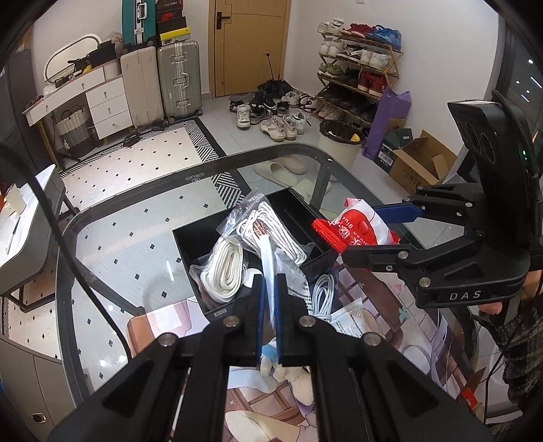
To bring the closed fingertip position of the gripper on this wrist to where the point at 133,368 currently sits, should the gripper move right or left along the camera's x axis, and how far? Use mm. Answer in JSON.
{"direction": "left", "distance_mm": 47}

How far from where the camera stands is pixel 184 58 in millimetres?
1131

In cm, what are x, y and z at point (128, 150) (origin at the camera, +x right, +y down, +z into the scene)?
(-108.7, -58.1, 125.0)

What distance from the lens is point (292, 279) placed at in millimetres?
149

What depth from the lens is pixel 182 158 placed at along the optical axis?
1.18 m

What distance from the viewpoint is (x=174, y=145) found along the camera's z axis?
1275 millimetres

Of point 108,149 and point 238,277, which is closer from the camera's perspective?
point 238,277

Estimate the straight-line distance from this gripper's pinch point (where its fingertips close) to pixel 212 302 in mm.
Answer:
127

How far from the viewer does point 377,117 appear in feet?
3.78

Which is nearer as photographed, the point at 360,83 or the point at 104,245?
the point at 104,245

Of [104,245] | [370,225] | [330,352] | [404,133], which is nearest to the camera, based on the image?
[330,352]

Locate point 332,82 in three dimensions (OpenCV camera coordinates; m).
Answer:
(0.555, -1.297, 1.504)

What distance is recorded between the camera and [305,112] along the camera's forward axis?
174.2 cm

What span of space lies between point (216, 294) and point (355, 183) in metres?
0.39

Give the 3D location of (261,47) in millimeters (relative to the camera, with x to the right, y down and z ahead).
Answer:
(-99, -1980, 1691)

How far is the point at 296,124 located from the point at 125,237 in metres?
1.30

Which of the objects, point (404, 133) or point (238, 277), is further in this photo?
point (404, 133)

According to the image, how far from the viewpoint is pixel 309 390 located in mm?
174

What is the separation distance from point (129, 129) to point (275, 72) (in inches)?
68.72

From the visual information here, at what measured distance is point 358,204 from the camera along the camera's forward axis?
169 mm

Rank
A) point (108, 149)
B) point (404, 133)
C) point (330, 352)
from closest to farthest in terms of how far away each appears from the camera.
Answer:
point (330, 352)
point (404, 133)
point (108, 149)

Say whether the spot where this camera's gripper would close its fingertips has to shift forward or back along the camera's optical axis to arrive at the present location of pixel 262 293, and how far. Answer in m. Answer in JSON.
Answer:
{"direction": "back", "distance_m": 0.028}

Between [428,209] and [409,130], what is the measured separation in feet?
4.80

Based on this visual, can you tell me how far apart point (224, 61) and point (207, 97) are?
1.515 feet

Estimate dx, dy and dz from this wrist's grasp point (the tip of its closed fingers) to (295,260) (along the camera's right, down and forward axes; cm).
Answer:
(3.1, 0.9, 13.4)

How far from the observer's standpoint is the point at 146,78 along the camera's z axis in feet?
3.64

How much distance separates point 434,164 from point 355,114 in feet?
2.34
